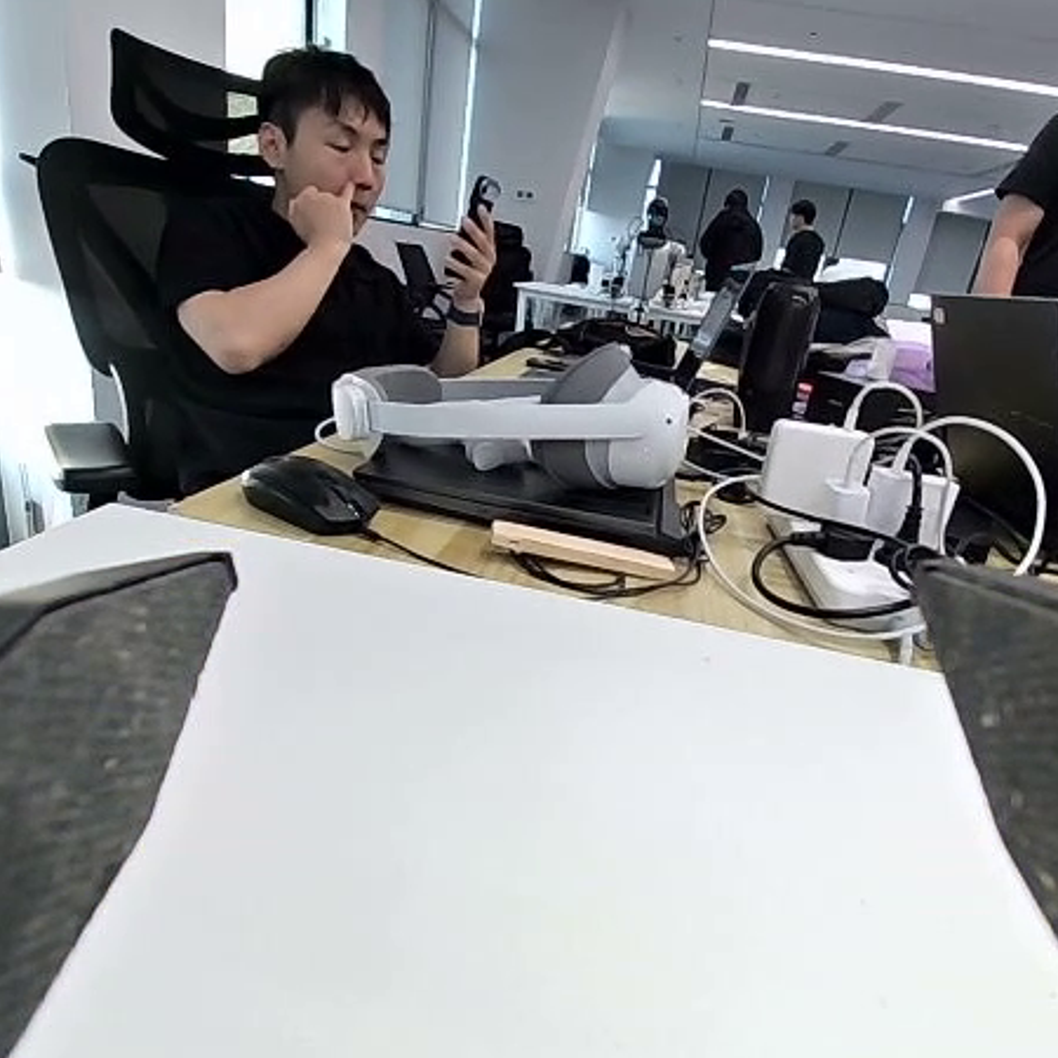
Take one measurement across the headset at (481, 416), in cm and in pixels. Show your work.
Physical span ≈ 28.3 cm
Opposite edges: (335, 416), (687, 416)
Apparent span = 687 − 335 = 352 px
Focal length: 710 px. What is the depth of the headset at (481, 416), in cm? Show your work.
Distance = focal length × physical span / apparent span = 710 × 28.3 / 352 = 57.1 cm
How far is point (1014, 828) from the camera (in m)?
0.073
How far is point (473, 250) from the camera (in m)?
1.092
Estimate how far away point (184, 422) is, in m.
0.951
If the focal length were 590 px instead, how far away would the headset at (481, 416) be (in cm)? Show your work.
Distance = focal length × physical span / apparent span = 590 × 28.3 / 352 = 47.4 cm
